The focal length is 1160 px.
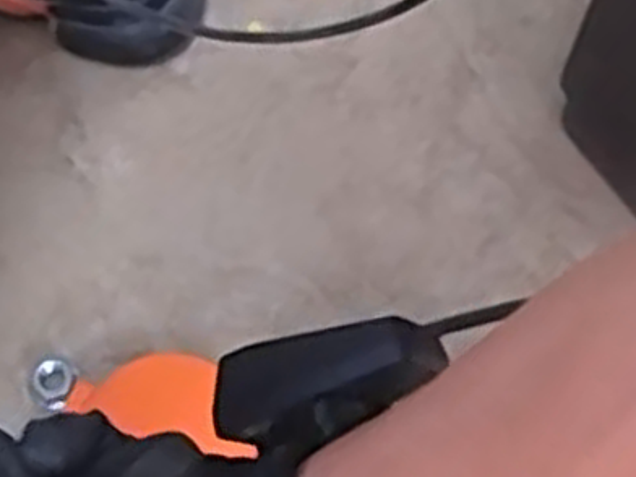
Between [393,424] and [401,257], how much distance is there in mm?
352

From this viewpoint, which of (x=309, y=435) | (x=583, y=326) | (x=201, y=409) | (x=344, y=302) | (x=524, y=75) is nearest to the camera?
(x=583, y=326)

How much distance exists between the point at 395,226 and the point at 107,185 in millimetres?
160

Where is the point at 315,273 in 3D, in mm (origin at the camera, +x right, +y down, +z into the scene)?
(-1, 19, 629)

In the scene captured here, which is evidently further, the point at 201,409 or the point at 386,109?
the point at 386,109

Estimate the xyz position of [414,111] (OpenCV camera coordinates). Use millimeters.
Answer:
(55, -72, 673)

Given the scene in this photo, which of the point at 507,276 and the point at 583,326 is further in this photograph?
the point at 507,276

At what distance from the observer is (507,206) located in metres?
0.648

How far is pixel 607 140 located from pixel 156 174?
0.242 meters

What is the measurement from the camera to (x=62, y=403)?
580 mm

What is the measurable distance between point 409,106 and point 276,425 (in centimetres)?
35.4

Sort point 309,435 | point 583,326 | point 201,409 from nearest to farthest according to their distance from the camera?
1. point 583,326
2. point 309,435
3. point 201,409

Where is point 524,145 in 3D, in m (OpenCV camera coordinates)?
(0.116, -0.052, 0.667)

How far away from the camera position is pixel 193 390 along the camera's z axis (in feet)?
1.869

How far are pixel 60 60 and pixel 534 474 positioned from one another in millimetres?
495

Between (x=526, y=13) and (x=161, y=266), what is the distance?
0.273 metres

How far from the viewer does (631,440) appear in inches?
8.84

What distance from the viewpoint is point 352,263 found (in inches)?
24.94

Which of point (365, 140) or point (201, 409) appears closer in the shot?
point (201, 409)

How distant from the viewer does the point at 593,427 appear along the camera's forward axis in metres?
0.233

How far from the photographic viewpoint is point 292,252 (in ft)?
2.069

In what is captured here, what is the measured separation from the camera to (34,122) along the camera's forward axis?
0.657 meters

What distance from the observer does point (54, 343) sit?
1.982 feet
